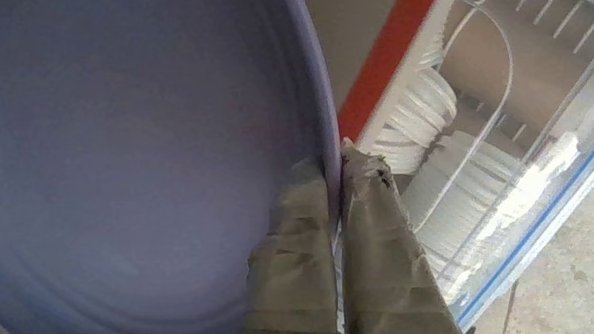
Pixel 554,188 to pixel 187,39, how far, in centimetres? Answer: 26 cm
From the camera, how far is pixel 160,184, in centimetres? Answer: 16 cm
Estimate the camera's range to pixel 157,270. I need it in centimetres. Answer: 17 cm
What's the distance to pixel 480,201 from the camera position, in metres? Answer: 0.34 m
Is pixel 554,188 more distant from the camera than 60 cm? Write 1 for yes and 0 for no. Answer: 0
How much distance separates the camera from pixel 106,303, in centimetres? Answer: 17 cm
